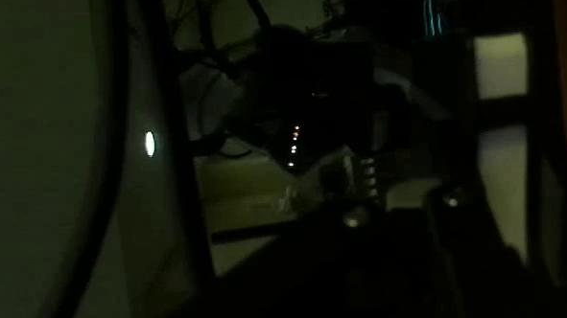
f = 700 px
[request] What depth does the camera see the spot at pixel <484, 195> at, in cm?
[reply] approx. 12.8 centimetres
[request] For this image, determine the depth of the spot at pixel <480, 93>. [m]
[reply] approx. 0.156 metres
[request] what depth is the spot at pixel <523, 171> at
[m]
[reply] approx. 0.157 metres
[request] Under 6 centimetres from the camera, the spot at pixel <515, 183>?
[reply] no
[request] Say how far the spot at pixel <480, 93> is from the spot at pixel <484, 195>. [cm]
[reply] approx. 3.6 centimetres
